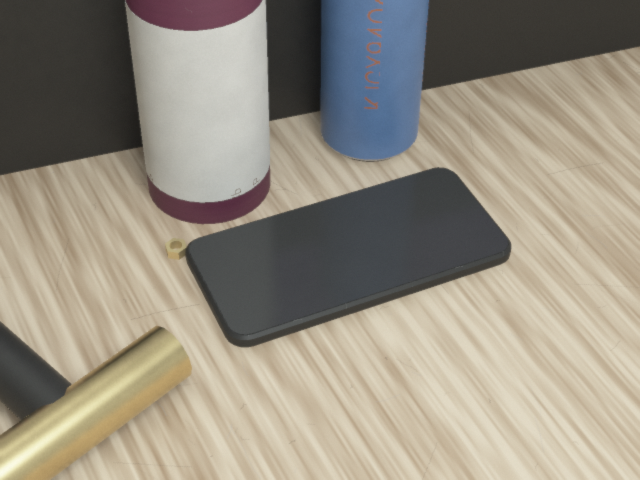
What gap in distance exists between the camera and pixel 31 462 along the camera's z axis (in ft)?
1.538

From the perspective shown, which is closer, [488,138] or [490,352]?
[490,352]

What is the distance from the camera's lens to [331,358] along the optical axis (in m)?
0.537

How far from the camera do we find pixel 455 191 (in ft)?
1.989

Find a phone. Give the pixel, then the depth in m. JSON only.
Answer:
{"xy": [344, 255], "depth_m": 0.573}

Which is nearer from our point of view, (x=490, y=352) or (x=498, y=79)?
(x=490, y=352)

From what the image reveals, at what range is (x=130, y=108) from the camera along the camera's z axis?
0.623 meters

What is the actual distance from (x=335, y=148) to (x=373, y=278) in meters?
0.099

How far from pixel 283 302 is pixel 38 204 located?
0.485 feet

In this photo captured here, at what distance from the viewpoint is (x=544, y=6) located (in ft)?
2.191

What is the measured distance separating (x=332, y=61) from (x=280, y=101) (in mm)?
63

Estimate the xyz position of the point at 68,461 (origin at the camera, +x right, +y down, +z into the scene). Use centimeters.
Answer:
(-10.2, 8.9, 48.2)

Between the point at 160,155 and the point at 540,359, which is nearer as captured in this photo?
the point at 540,359

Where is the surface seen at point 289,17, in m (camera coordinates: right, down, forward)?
(-0.016, -0.115, 0.617)

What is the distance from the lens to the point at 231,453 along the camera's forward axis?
1.638 ft

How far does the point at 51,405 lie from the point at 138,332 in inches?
2.85

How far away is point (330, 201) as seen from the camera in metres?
0.600

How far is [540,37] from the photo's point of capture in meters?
0.683
